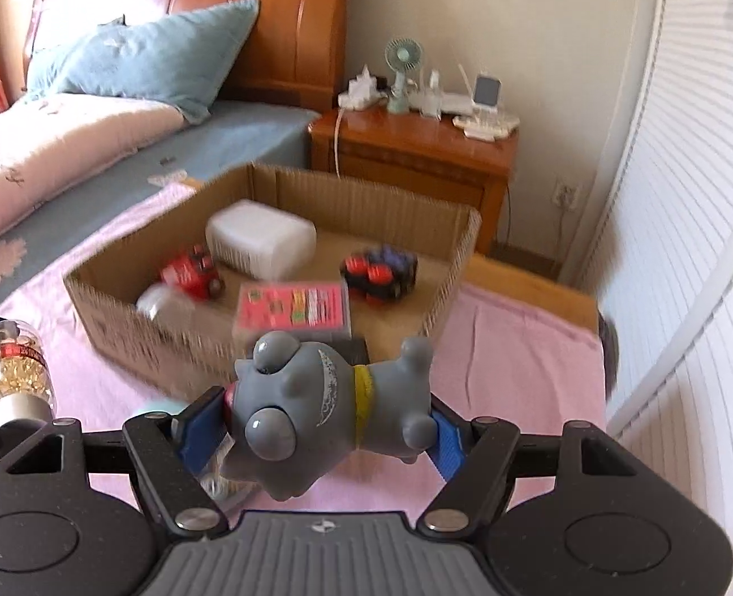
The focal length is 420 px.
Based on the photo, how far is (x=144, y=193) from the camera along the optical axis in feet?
2.223

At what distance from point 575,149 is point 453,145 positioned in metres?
0.485

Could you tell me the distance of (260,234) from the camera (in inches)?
13.65

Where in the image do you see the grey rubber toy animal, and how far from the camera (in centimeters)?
(323, 415), 11.4 centimeters

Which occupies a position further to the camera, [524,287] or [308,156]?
[308,156]

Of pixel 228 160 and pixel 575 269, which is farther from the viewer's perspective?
pixel 575 269

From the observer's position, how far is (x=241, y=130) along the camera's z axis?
36.08 inches

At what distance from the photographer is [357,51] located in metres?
1.103

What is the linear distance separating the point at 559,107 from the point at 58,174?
126.3 centimetres

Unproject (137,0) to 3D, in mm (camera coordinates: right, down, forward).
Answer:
(-786, -1081, 1063)

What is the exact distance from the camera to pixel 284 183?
16.79 inches

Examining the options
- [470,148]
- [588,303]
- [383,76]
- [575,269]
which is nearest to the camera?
[588,303]

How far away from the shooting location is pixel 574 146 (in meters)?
1.087

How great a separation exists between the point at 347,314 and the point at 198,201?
189 millimetres

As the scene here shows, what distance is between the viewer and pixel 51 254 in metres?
0.519

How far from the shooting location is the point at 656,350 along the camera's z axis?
0.591m

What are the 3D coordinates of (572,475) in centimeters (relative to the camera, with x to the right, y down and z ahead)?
(4.0, 3.3, 6.8)

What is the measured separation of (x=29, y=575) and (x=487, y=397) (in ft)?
1.009
